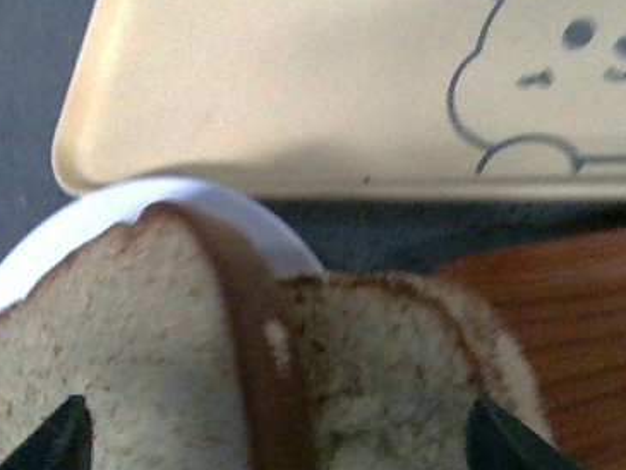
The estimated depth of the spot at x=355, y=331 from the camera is 15.2 cm.
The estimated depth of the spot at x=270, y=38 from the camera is 27.8 cm.
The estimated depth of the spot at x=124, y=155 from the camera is 30.0 cm.
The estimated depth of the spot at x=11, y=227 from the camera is 33.2 cm.
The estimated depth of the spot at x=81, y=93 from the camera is 32.3 cm.
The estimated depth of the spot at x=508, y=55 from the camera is 22.3 cm.
